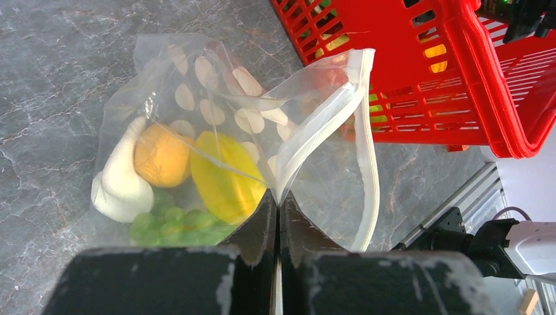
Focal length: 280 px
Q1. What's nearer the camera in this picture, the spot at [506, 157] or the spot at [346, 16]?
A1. The spot at [506, 157].

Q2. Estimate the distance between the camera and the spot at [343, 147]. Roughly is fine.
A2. 0.45 m.

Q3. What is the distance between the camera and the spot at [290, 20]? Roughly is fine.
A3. 0.39 m.

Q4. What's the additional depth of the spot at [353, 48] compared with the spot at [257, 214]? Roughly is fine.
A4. 0.21 m.

